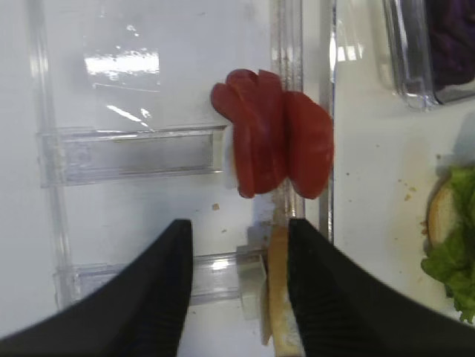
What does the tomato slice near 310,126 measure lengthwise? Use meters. 0.06
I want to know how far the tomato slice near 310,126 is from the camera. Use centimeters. 20
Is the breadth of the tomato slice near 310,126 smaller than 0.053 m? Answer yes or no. yes
